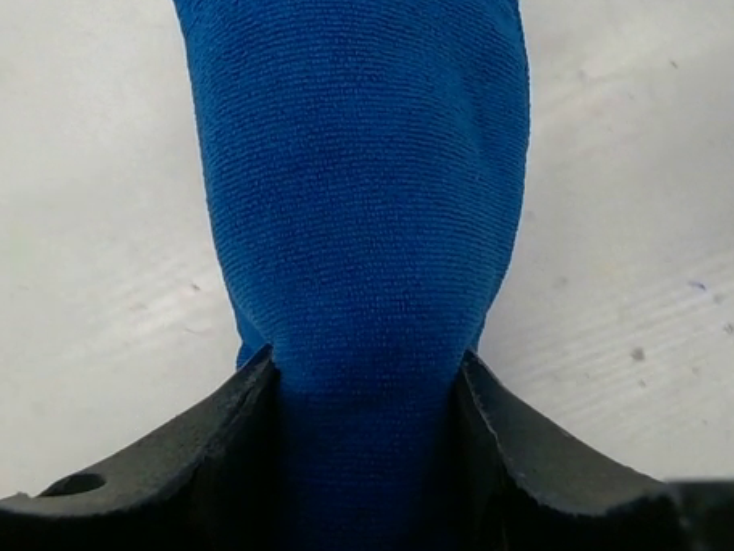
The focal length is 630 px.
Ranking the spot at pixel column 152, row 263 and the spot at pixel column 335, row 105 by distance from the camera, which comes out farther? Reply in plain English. The spot at pixel column 152, row 263.
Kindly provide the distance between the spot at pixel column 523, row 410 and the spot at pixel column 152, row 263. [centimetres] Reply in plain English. The distance is about 17.1 centimeters.
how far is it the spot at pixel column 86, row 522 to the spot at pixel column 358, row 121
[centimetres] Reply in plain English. It's about 7.7 centimeters.
